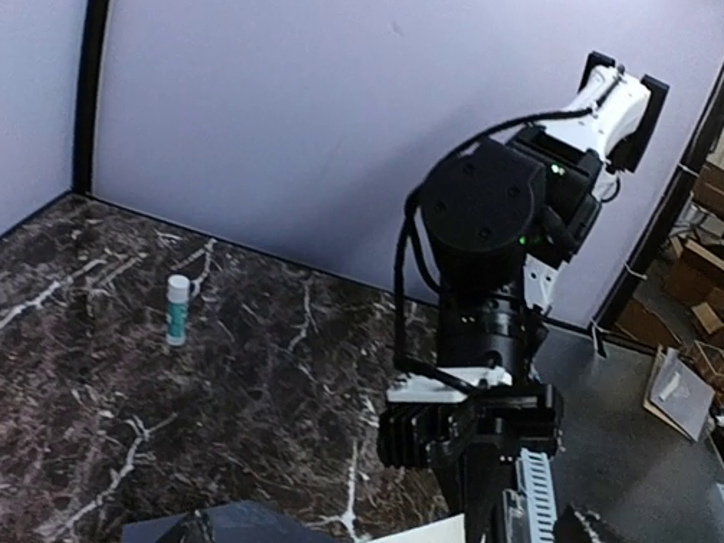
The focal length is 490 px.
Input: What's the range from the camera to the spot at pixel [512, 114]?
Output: approximately 69.5 cm
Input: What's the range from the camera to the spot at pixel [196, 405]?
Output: approximately 50.0 cm
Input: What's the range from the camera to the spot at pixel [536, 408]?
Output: approximately 25.1 cm
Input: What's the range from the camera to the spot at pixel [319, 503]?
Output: approximately 44.3 cm
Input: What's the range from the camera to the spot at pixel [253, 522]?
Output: approximately 38.0 cm
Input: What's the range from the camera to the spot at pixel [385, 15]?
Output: approximately 65.2 cm
